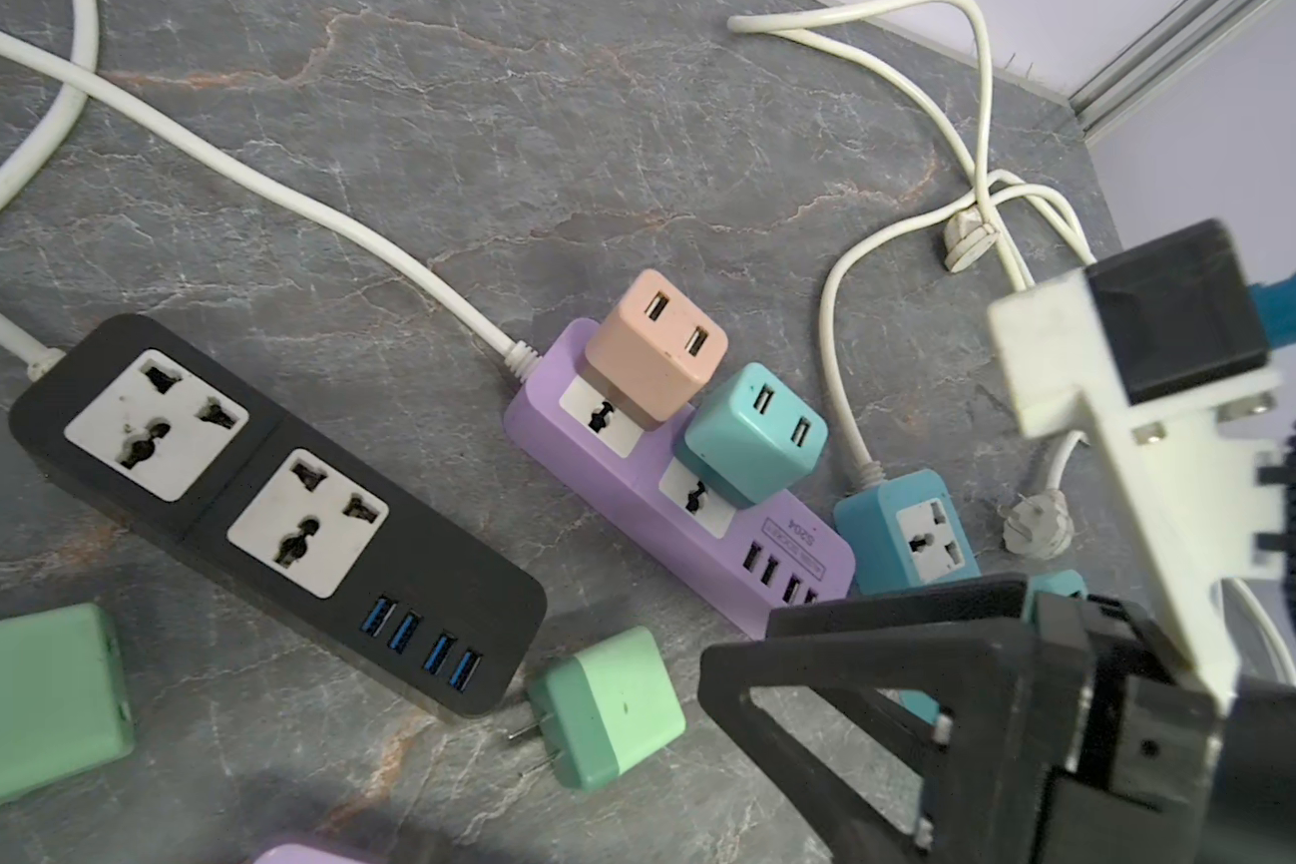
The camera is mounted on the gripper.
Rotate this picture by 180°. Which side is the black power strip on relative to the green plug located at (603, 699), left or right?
right
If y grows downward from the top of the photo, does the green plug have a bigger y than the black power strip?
yes
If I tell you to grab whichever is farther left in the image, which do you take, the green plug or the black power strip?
the black power strip
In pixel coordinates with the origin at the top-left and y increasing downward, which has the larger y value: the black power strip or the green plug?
the green plug
